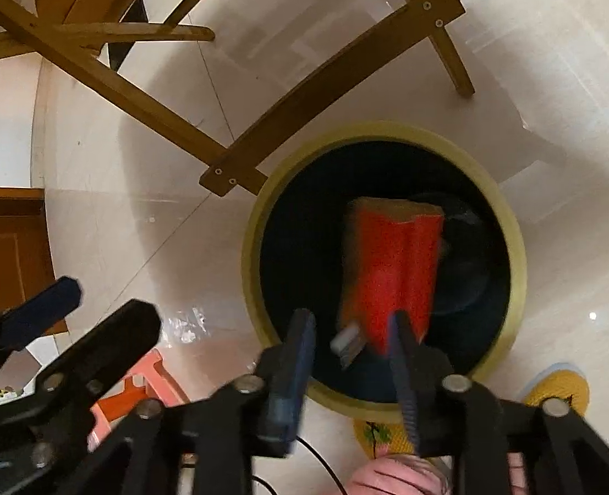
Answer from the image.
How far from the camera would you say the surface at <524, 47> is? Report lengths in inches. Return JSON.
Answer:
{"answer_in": 13.3}
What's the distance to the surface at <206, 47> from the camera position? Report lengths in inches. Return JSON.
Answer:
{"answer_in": 27.6}
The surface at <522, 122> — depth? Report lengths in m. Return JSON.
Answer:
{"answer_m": 0.357}
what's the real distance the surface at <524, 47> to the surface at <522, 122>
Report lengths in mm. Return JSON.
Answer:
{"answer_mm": 120}
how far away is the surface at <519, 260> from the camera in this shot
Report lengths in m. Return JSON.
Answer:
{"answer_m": 0.181}
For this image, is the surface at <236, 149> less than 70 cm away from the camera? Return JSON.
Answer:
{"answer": true}
